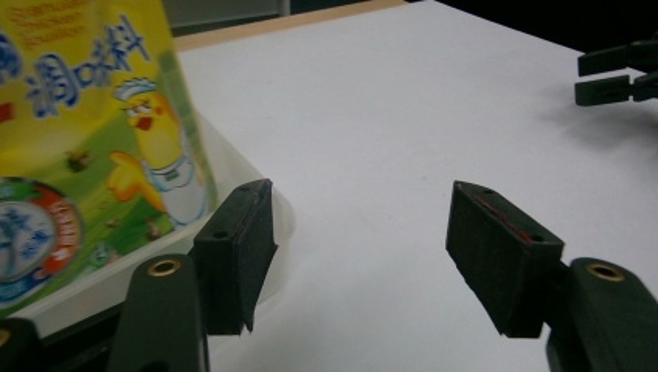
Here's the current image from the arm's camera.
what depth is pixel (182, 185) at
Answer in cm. 17.0 cm
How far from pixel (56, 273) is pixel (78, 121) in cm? 5.9 cm
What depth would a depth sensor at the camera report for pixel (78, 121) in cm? 13.0 cm
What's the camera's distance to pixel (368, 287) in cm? 19.7 cm
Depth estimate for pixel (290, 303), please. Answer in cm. 18.7 cm
